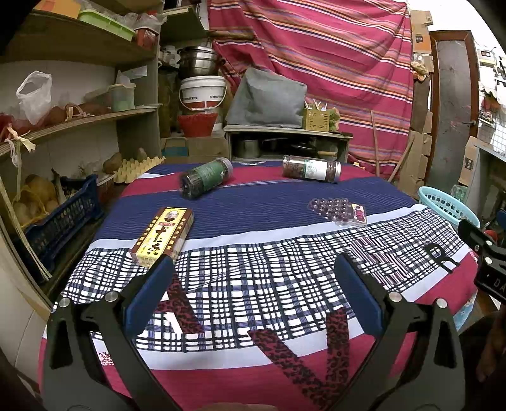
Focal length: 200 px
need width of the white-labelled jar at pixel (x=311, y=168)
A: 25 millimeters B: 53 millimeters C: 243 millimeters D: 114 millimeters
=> B
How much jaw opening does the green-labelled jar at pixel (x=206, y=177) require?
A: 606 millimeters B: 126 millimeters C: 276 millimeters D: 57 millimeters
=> D
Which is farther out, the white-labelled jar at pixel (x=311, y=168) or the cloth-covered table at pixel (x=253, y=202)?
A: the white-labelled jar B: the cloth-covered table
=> A
